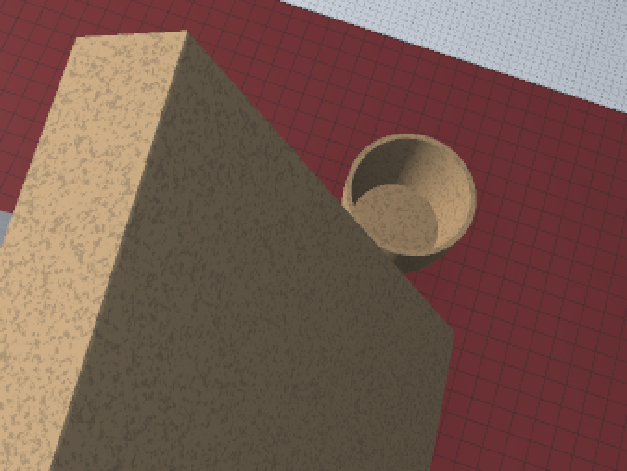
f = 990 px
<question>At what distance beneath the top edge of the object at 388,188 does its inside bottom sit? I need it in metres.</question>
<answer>0.04 metres</answer>
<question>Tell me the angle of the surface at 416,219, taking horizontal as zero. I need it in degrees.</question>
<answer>0°</answer>
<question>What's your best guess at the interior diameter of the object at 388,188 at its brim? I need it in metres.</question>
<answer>0.05 metres</answer>
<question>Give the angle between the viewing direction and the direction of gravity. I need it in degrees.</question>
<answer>19°</answer>
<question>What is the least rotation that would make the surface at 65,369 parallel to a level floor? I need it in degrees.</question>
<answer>30°</answer>
